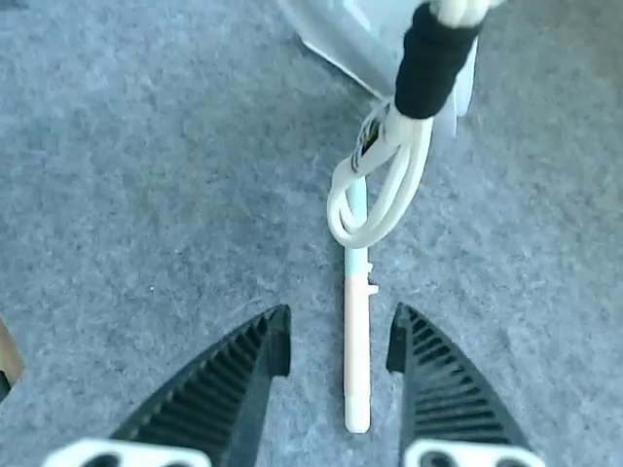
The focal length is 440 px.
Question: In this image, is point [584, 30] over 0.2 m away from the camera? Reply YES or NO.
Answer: YES

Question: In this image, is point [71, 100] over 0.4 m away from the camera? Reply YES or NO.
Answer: NO

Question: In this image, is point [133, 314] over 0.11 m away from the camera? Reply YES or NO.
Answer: YES

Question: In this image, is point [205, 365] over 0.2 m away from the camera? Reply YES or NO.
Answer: NO

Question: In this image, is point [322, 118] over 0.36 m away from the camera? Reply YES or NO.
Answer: NO

